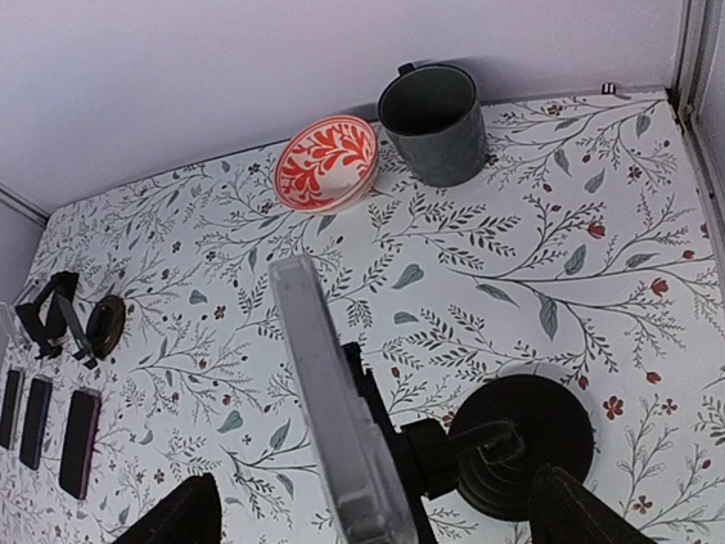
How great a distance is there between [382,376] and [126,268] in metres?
0.43

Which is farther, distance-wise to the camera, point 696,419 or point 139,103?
point 139,103

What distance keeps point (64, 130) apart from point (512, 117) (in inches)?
25.54

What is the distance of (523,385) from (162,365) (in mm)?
395

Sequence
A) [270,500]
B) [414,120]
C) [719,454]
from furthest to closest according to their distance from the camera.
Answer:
1. [414,120]
2. [270,500]
3. [719,454]

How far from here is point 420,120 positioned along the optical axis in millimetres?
412

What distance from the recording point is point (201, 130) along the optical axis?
1.838 feet

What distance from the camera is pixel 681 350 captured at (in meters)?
0.27

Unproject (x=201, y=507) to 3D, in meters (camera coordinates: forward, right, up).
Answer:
(0.084, -0.036, -0.053)

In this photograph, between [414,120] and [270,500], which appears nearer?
[270,500]

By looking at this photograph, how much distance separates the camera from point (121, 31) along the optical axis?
0.40 metres

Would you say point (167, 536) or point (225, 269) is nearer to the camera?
point (167, 536)

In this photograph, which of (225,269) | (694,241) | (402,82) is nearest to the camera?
(694,241)

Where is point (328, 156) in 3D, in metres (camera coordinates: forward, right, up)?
(0.465, -0.037, 0.126)

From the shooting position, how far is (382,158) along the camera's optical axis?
0.47 metres

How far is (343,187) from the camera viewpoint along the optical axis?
1.482 feet

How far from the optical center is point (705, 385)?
25.5 cm

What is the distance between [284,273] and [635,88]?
474 mm

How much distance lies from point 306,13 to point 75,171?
554 mm

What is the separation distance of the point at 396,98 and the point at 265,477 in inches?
14.68

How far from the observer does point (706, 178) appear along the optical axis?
324mm

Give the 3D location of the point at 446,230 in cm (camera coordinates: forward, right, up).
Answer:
(39.9, 7.8, 3.8)

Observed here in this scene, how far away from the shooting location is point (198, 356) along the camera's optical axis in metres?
0.46
